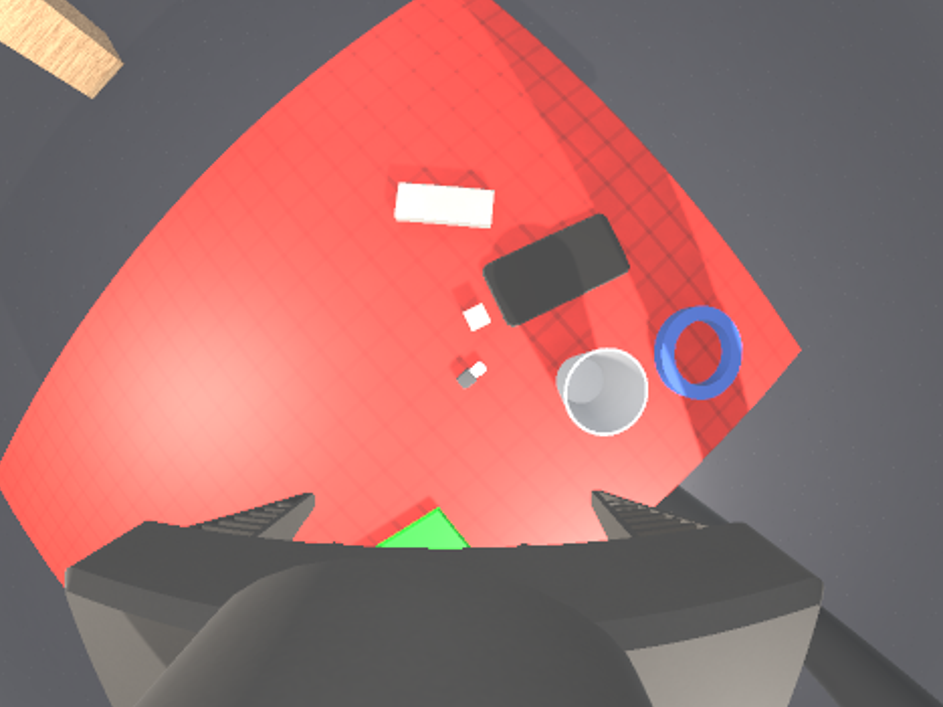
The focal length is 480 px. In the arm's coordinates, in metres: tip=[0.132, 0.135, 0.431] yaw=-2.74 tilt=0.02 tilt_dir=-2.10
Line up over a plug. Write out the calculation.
Plug: pixel (471, 374)
Going straight down, the gripper lands at: (464, 378)
Gap right in the image ≈ 0.008 m
Gap up in the image ≈ 0.004 m
Image right, in the arm's axes = (cos(yaw), sin(yaw)) = (cos(-2.74), sin(-2.74)) = (-0.920, -0.391)
Image up, in the arm's axes = (-sin(yaw), cos(yaw)) = (0.391, -0.920)
Move = gap right × image right + gap up × image up = 0.008 × (-0.920, -0.391) + 0.004 × (0.391, -0.920) = (-0.006, -0.007) m
Target = tip + move = (0.132, 0.135) + (-0.006, -0.007) = (0.126, 0.128) m
Length of the move = √((-0.006)² + (-0.007)²) = 0.009 m
Lined up to begin with (within 0.02 m)? 0.009 < 0.02, so yes
